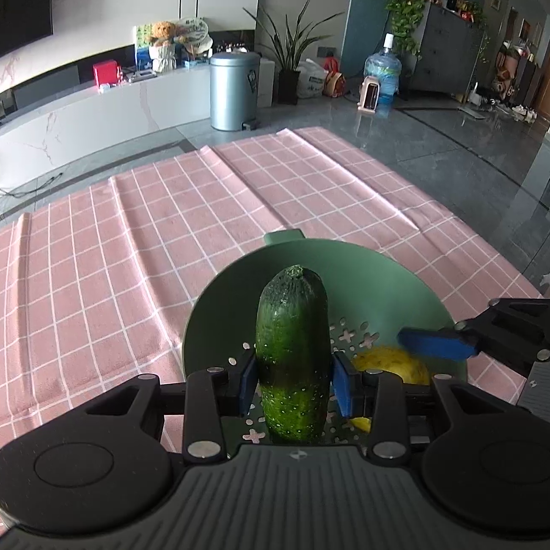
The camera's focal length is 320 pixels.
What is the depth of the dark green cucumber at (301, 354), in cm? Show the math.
Real span ≈ 3.3 cm
Edges: (256, 358), (331, 352)
Span in pixels = √((331 - 256)² + (358 - 352)²) = 75 px
Depth = focal length · real span / span in pixels = 320 · 3.3 / 75 = 14.1 cm
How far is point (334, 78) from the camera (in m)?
1.882
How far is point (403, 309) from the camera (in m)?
0.260
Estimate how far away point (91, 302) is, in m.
0.284
